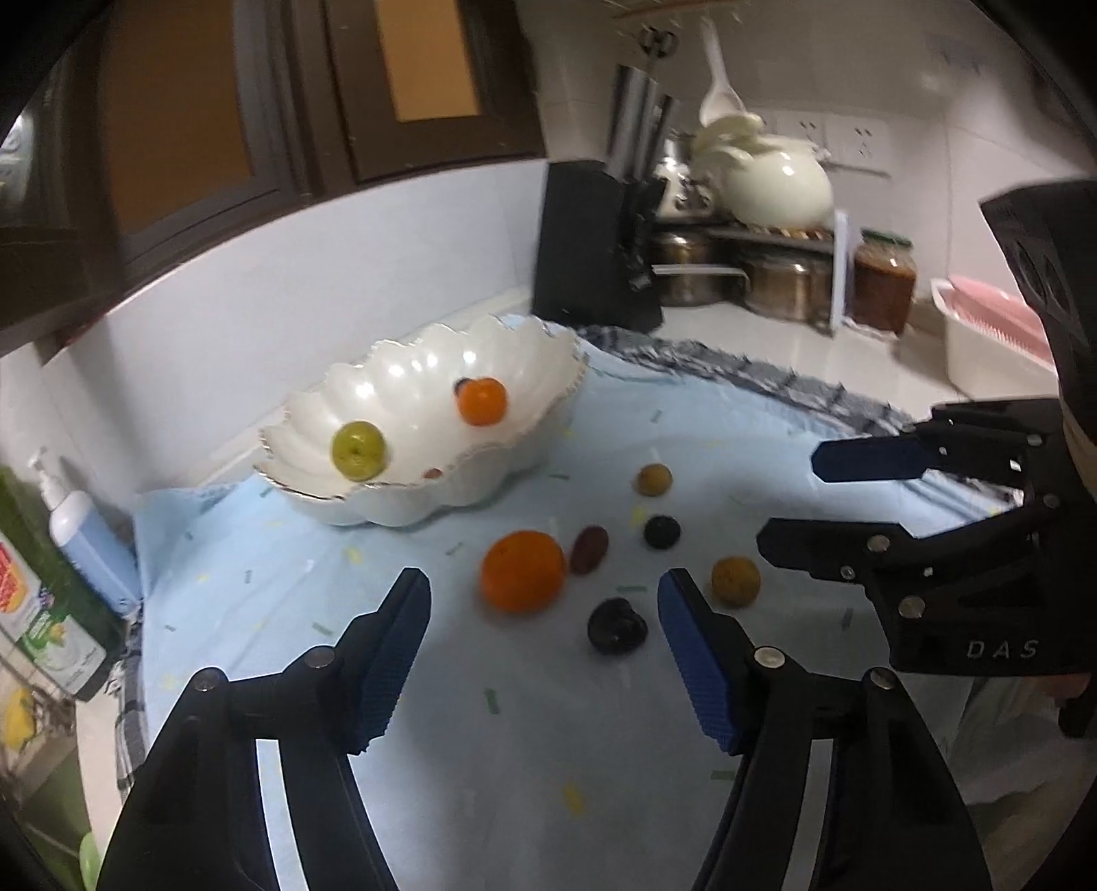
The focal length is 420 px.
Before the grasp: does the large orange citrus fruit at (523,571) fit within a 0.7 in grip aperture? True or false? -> false
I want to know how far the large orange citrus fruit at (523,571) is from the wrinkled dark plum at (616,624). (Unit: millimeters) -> Somewhere around 53 mm.
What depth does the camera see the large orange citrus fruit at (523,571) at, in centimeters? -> It's 20.5 cm away.
